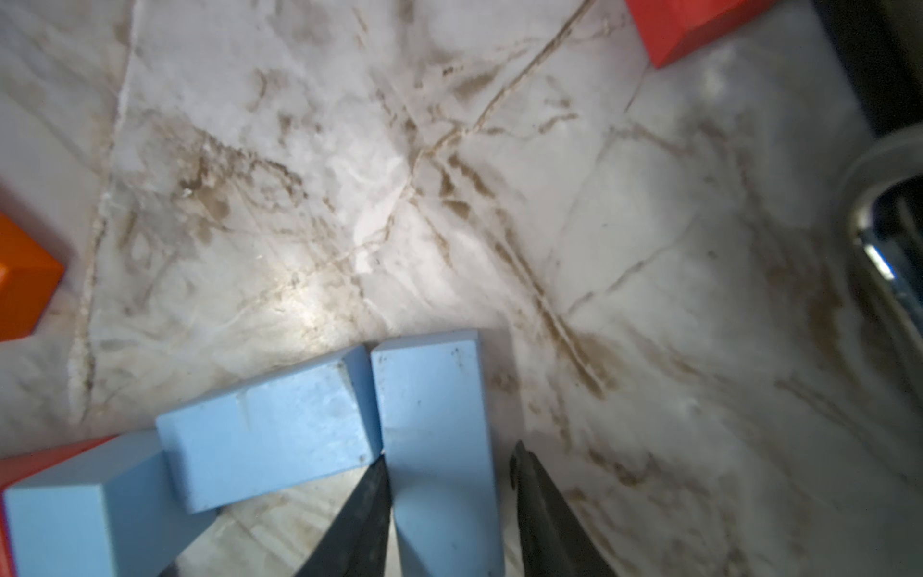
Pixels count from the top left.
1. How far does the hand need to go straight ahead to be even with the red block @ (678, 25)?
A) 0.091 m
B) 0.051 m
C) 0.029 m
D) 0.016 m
C)
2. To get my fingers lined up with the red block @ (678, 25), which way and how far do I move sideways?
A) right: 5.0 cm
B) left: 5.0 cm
A)
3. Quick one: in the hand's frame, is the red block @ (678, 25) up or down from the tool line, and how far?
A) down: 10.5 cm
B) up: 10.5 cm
B)
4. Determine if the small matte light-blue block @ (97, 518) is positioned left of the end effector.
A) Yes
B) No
A)
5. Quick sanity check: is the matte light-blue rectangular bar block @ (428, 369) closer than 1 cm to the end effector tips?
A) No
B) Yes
A)
